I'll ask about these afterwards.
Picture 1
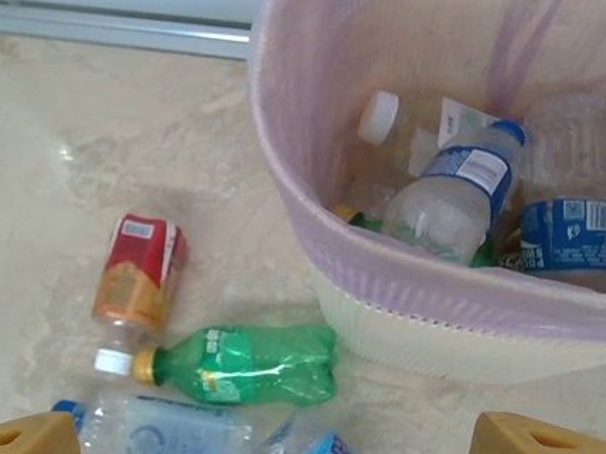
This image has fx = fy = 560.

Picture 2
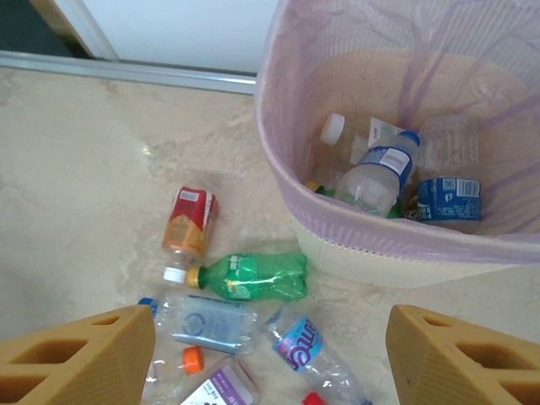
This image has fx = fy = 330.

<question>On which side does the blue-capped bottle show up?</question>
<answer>right</answer>
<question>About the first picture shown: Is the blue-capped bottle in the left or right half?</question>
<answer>right</answer>
